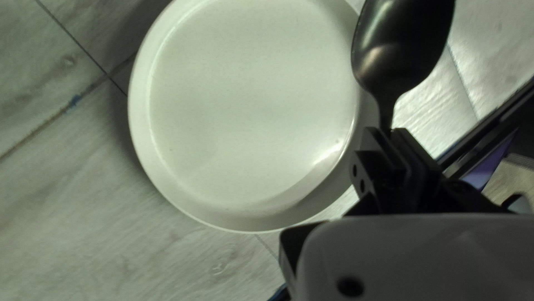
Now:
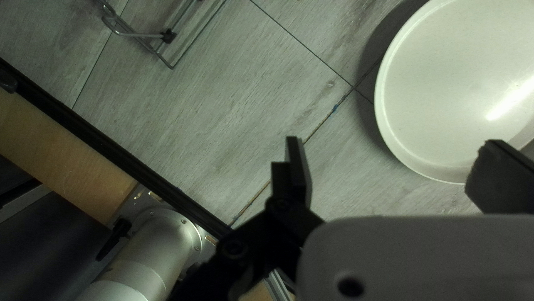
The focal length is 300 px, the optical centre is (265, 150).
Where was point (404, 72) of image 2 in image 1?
[181, 70]
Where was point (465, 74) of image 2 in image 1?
[258, 92]
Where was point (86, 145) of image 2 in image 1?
out of view
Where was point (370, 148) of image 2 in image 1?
[128, 171]
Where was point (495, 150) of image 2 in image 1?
on the gripper
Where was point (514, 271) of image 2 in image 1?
on the gripper
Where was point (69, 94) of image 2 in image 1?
out of view
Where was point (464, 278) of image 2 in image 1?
on the gripper
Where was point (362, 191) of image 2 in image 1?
[112, 235]
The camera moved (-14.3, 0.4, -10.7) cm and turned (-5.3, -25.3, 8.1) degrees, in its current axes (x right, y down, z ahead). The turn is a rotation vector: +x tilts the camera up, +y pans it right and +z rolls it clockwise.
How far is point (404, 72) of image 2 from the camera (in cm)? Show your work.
Same point in image 1: (181, 70)
Lens distortion: small
Corrected for the turn = (181, 70) rotated by (5.3, 25.3, -8.1) degrees = (303, 46)
Shift in x = 303 - 404 = -101 px
Pixels from centre = 303 - 265 = 38 px
Depth = (focal length * move right - pixels from centre * move ahead) / shift = (300 * (-14.3) - 38 * (-10.7)) / (-101) = (-4290 - (-406.6)) / (-101) = -3883.4 / (-101) = 38.4 cm
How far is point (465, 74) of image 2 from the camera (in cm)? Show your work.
Same point in image 1: (258, 92)
Lens distortion: small
Corrected for the turn = (258, 92) rotated by (5.3, 25.3, -8.1) degrees = (388, 47)
Shift in x = 388 - 465 = -77 px
Pixels from centre = 388 - 265 = 123 px
Depth = (focal length * move right - pixels from centre * move ahead) / shift = (300 * (-14.3) - 123 * (-10.7)) / (-77) = (-4290 - (-1316.1)) / (-77) = -2973.9 / (-77) = 38.6 cm
